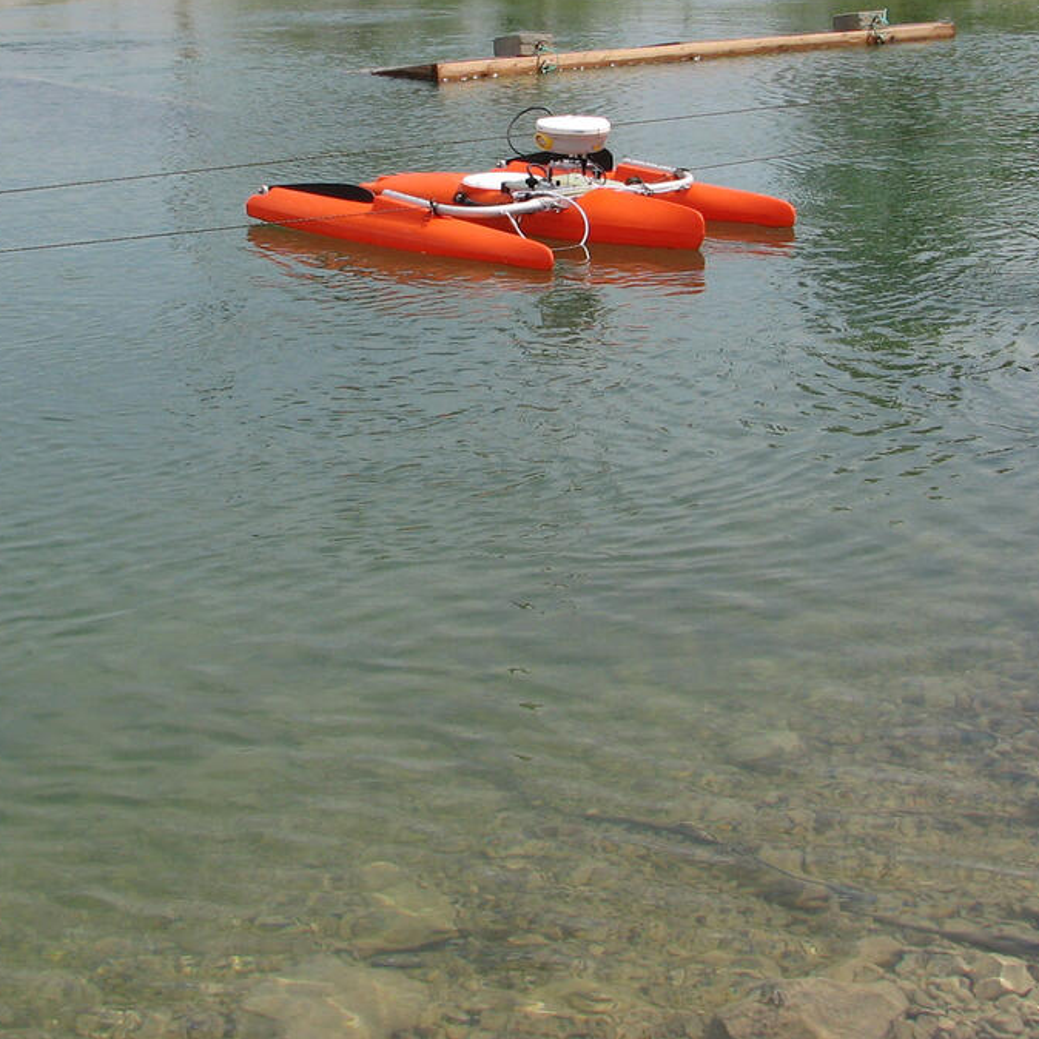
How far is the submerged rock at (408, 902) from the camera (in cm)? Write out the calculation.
Opposite edges: (344, 924), (456, 923)
Real size ~ 25.7 cm
Size in the image = sqrt((456 - 344)**2 + (924 - 923)**2) = 112 px
Focal length ~ 1830 px
Depth = focal length * real size / size in the image = 1830 * 25.7 / 112 = 419.9 cm
